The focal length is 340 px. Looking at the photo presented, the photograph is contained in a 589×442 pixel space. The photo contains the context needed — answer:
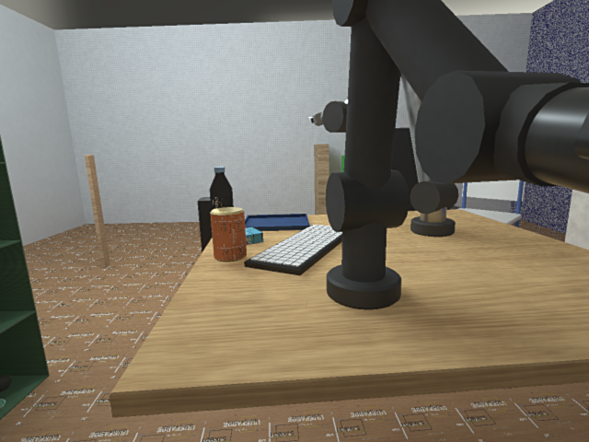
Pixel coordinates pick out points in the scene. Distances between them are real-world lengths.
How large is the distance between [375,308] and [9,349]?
68.74 inches

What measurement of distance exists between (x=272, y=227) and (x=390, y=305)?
54.5 centimetres

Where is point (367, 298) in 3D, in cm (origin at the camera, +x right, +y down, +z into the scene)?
(10.8, 11.5, 49.6)

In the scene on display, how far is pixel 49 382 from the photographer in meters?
1.465

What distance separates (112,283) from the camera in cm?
256.5

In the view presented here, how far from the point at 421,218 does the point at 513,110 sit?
729 millimetres

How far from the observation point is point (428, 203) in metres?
0.886

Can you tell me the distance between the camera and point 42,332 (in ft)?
6.152

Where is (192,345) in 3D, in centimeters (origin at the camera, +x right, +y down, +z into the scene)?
(-12.8, 15.7, 42.3)

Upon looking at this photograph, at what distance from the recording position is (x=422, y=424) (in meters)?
1.193

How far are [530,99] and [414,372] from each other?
283 millimetres

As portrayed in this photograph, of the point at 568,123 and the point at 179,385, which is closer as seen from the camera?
the point at 568,123

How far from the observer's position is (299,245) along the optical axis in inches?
30.97

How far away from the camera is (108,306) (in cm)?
218.1

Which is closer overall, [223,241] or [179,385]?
[179,385]

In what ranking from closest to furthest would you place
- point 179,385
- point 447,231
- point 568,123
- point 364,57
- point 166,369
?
1. point 568,123
2. point 179,385
3. point 166,369
4. point 364,57
5. point 447,231

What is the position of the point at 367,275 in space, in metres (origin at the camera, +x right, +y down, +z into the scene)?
(0.113, 0.084, 0.516)

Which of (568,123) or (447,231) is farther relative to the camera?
(447,231)

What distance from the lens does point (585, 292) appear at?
1.783ft

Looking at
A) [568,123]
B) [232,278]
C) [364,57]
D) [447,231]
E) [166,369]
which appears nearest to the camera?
[568,123]

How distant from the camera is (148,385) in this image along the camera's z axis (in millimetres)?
353

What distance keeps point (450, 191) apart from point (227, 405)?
772mm

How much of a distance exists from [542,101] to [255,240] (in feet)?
2.338
